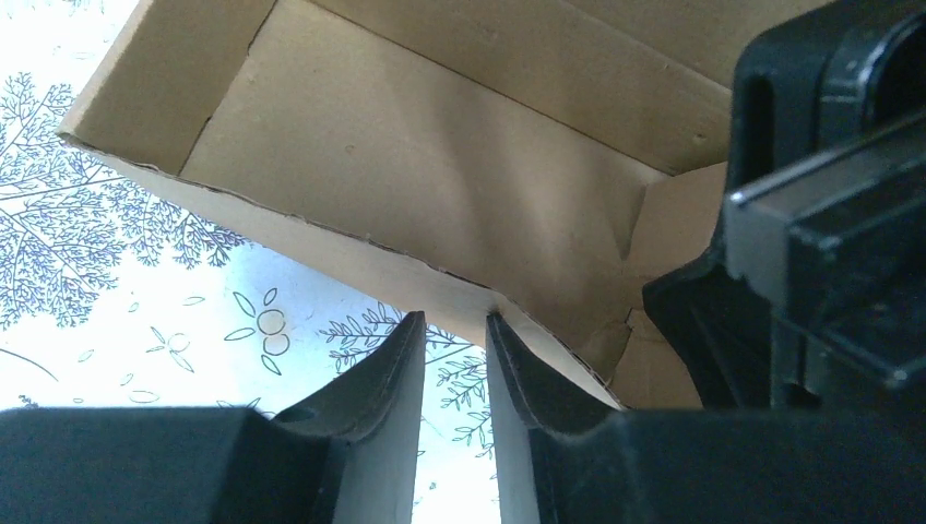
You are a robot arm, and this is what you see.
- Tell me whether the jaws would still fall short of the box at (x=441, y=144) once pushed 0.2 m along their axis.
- No.
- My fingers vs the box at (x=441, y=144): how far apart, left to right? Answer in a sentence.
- The left/right gap between the gripper fingers and the box at (x=441, y=144) measures 0.007 m to the left.
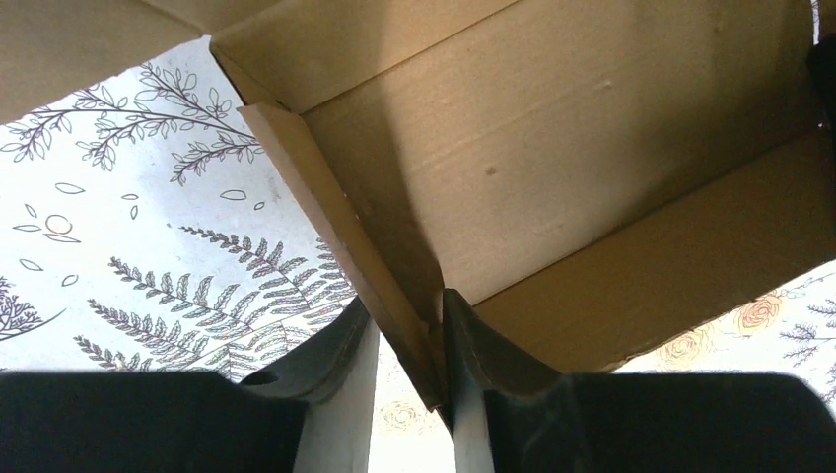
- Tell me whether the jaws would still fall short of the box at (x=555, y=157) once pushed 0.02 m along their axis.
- Yes.
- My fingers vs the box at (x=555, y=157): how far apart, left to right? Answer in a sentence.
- The left/right gap between the gripper fingers and the box at (x=555, y=157) measures 0.051 m to the right.
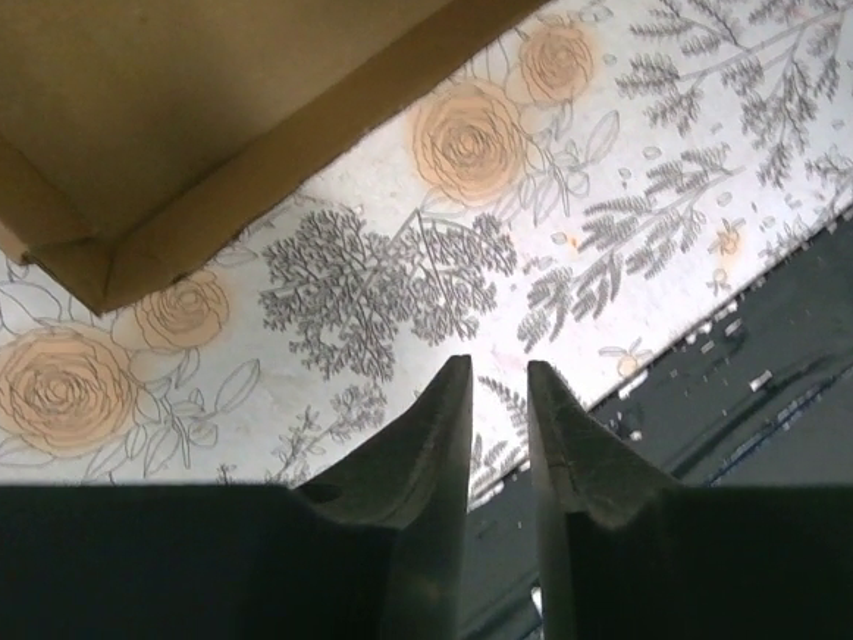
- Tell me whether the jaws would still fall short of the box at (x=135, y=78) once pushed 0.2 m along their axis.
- No.
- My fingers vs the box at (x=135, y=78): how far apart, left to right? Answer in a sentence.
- The left/right gap between the gripper fingers and the box at (x=135, y=78) measures 0.107 m to the left.
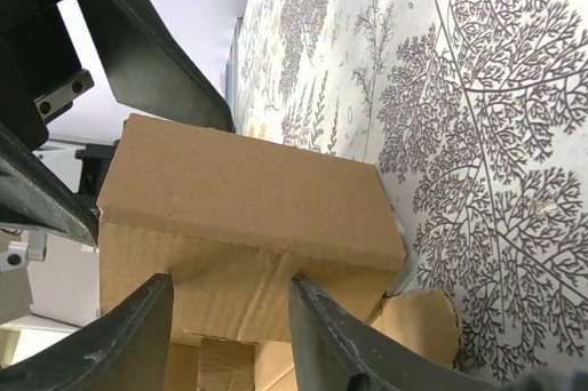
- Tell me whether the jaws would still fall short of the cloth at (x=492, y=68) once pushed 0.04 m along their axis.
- No.
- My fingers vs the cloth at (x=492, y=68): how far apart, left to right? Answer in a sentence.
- The left/right gap between the gripper fingers and the cloth at (x=492, y=68) measures 0.065 m to the right.
